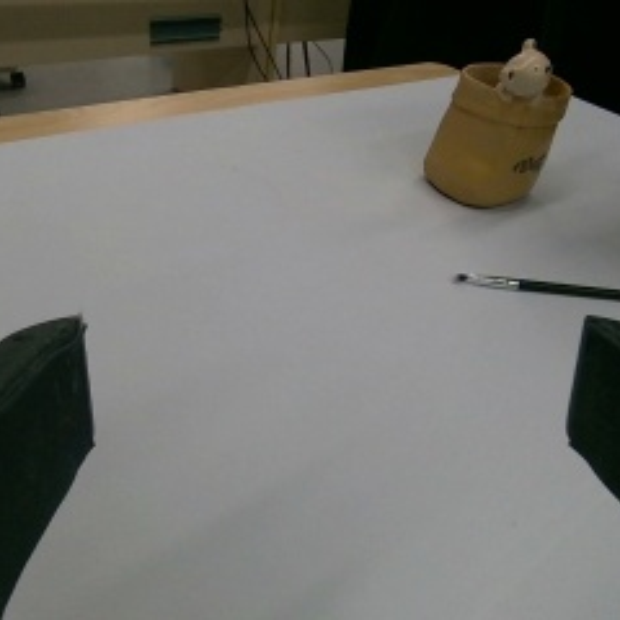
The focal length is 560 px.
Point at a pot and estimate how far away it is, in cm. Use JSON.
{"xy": [494, 145], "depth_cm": 36.1}
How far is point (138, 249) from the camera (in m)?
0.311
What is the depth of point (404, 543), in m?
0.195
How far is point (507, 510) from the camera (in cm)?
20.9
